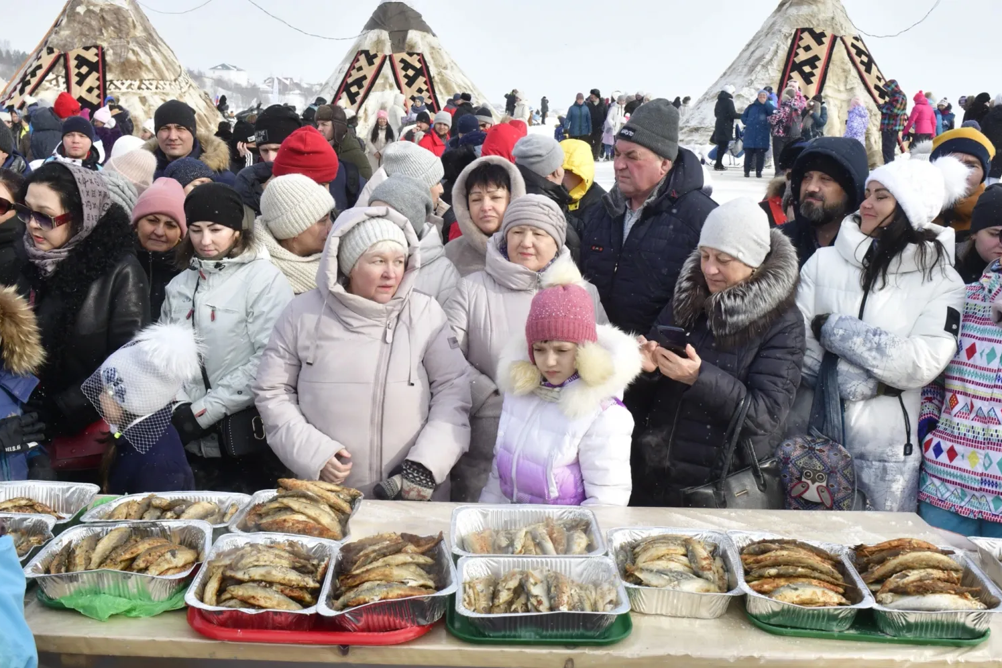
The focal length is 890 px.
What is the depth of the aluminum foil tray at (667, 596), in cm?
250.8
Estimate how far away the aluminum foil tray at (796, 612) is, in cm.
243.4
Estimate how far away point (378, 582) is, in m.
2.381
